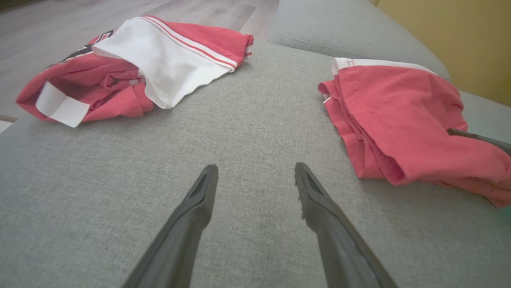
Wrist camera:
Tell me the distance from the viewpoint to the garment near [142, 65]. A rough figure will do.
170 millimetres
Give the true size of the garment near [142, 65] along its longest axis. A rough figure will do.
222 millimetres
